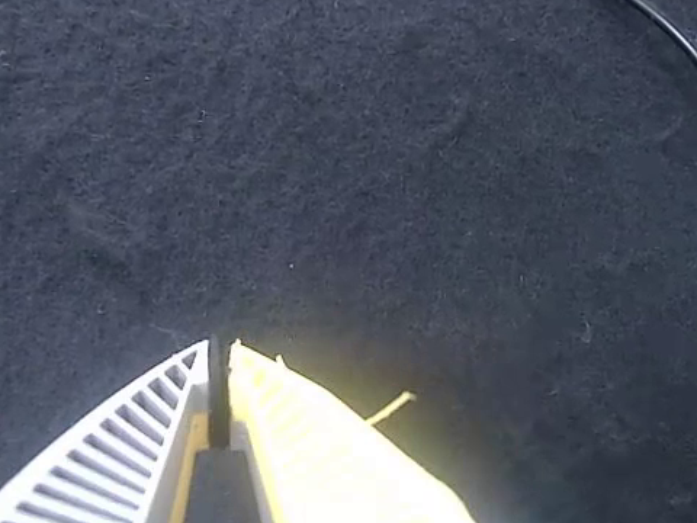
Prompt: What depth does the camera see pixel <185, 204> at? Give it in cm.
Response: 18.0 centimetres

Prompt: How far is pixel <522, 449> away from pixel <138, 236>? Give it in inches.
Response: 4.4 inches

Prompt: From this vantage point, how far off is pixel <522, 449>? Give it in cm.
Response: 16.1 centimetres

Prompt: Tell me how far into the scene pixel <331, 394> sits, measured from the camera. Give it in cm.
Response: 16.3 centimetres

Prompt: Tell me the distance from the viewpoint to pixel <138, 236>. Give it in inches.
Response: 6.9 inches

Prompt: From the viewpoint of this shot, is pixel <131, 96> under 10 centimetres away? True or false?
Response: false

